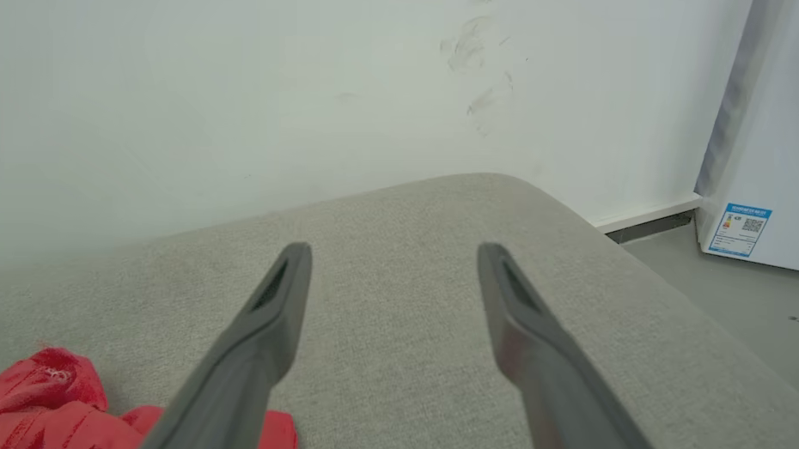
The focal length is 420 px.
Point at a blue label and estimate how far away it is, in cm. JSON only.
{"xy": [746, 219], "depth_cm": 73.2}
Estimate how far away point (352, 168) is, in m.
0.64
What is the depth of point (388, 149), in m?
0.64
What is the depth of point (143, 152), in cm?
55.1
